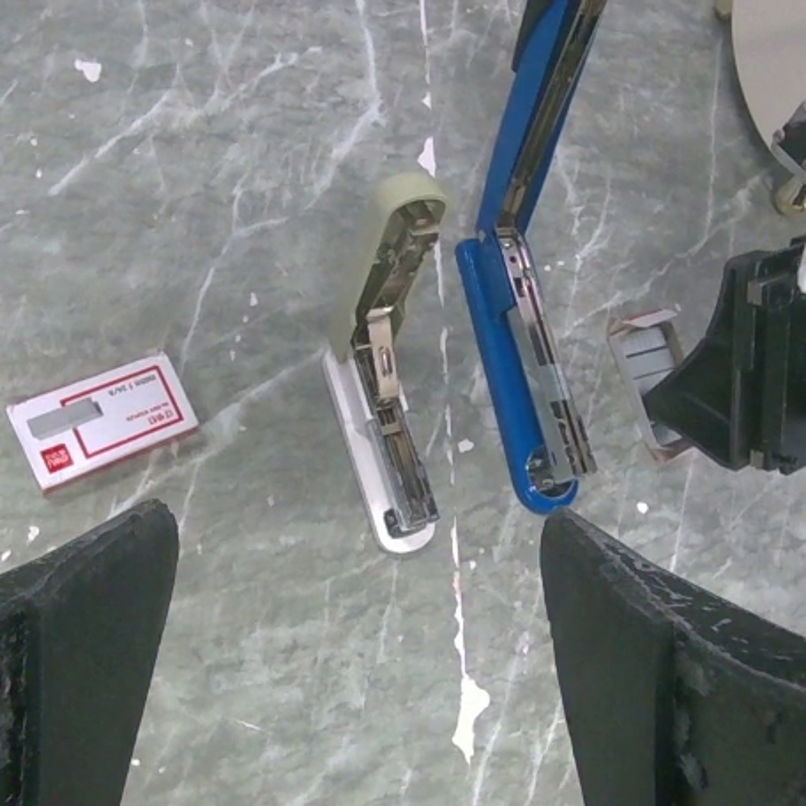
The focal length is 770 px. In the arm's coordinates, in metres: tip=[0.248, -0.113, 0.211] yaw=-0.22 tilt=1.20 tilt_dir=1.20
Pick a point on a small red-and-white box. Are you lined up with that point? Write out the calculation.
Small red-and-white box: pixel (99, 419)
Going straight down, the gripper lands at: (196, 587)
Gap right in the image ≈ -0.048 m
Gap up in the image ≈ 0.065 m
Image right, in the arm's axes = (cos(yaw), sin(yaw)) = (cos(-0.22), sin(-0.22)) = (0.976, -0.218)
Image up, in the arm's axes = (-sin(yaw), cos(yaw)) = (0.218, 0.976)
Move = gap right × image right + gap up × image up = -0.048 × (0.976, -0.218) + 0.065 × (0.218, 0.976) = (-0.033, 0.074) m
Goal = tip + move = (0.248, -0.113) + (-0.033, 0.074) = (0.215, -0.039) m
Length of the move = √((-0.033)² + 0.074²) = 0.081 m
Lined up (within 0.02 m)? 0.081 ≥ 0.02, so no
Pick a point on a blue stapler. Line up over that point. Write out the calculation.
Blue stapler: pixel (547, 449)
Going straight down, the gripper lands at: (196, 587)
Gap right in the image ≈ 0.165 m
Gap up in the image ≈ 0.075 m
Image right, in the arm's axes = (cos(yaw), sin(yaw)) = (cos(-0.22), sin(-0.22)) = (0.976, -0.218)
Image up, in the arm's axes = (-sin(yaw), cos(yaw)) = (0.218, 0.976)
Move = gap right × image right + gap up × image up = 0.165 × (0.976, -0.218) + 0.075 × (0.218, 0.976) = (0.177, 0.037) m
Goal = tip + move = (0.248, -0.113) + (0.177, 0.037) = (0.425, -0.076) m
Length of the move = √(0.177² + 0.037²) = 0.181 m
Lined up before moving (within 0.02 m)? 0.181 ≥ 0.02, so no
